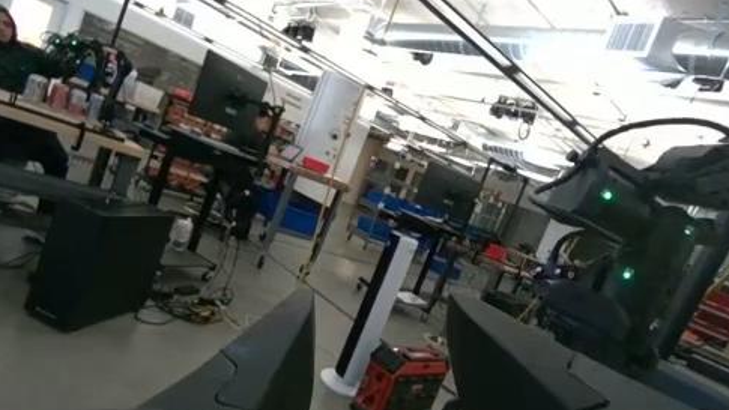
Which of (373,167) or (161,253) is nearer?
(161,253)

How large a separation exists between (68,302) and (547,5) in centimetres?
358.5

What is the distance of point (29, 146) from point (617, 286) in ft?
9.45

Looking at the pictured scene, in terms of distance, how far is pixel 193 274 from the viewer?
2.85 meters

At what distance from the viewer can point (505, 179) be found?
4803 mm

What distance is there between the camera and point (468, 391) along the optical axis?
0.301ft

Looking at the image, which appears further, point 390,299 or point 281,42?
point 281,42

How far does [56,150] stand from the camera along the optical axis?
100.19 inches

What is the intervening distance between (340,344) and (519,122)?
315.7 cm

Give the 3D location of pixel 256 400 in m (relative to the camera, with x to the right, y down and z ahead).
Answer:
(-0.014, 0.025, 0.059)

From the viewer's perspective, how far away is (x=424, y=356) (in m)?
2.05

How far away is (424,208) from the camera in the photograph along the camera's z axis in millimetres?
3594

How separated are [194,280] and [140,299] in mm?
584

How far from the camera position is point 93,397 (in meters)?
1.53

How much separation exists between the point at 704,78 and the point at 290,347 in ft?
12.39

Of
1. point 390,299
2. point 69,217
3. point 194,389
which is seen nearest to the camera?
point 194,389

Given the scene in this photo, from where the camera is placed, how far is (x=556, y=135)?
15.742 ft

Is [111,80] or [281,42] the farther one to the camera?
[281,42]

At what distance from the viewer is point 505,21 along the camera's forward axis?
405.3 centimetres

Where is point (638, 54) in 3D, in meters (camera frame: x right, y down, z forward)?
(1.705, -0.936, 3.159)

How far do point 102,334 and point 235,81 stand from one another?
5.524 ft

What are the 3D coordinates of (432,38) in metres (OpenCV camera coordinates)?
(0.576, -1.432, 4.287)

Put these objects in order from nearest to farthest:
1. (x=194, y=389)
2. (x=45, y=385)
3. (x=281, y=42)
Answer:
(x=194, y=389), (x=45, y=385), (x=281, y=42)
